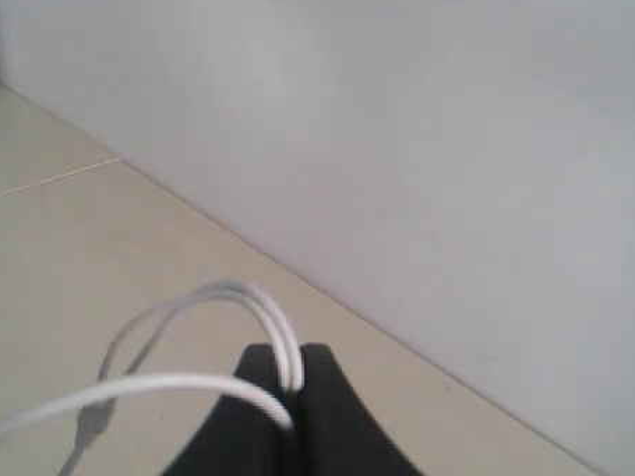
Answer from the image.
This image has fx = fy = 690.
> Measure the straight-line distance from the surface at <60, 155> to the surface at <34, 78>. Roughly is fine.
8 in or so.
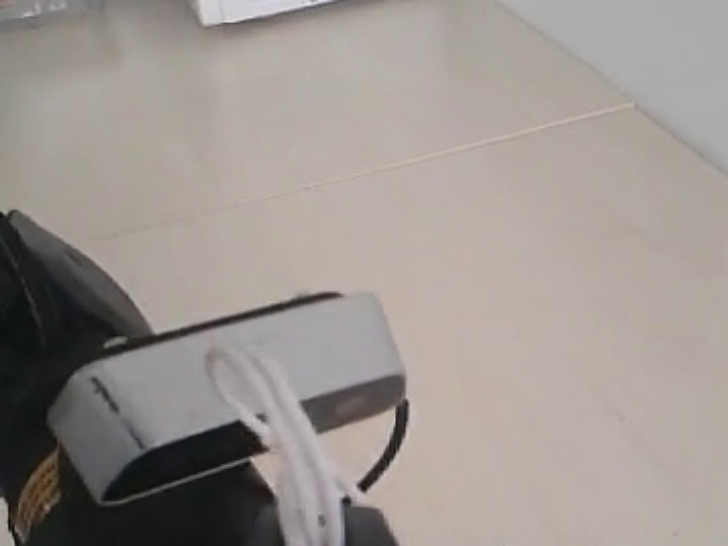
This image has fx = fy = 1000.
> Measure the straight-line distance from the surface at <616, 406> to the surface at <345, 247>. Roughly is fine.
10 in or so.
